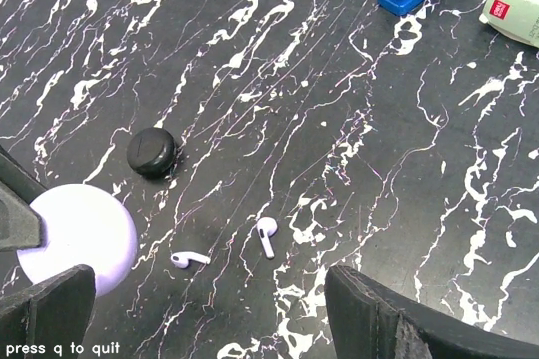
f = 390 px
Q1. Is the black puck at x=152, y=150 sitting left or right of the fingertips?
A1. Left

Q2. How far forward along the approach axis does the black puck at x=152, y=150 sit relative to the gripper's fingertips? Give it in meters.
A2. 0.208 m

